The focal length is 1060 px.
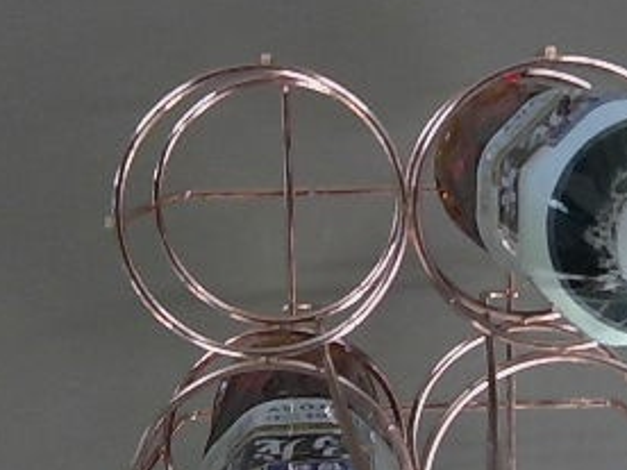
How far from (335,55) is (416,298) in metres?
0.121

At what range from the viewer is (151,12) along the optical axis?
1.585 feet

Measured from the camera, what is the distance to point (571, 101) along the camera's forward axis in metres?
0.289

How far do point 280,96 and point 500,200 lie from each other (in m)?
0.207

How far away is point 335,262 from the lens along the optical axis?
0.500 metres

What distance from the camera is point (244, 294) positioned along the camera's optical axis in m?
0.501

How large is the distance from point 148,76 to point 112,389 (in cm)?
14.7

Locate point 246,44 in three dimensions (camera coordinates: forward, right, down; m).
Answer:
(0.486, -0.030, -0.087)

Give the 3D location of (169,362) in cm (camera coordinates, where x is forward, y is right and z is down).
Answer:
(50.4, -6.7, 6.0)

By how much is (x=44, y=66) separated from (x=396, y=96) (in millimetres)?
160

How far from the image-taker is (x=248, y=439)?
1.088 ft

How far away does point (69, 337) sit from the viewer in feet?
1.646

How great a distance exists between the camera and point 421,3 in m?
0.485

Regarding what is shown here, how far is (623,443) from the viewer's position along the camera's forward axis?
515 millimetres

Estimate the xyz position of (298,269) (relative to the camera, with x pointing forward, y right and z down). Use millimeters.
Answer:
(501, -7, 16)

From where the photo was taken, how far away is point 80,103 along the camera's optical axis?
48.8 centimetres

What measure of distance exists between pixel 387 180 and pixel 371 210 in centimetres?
1.6
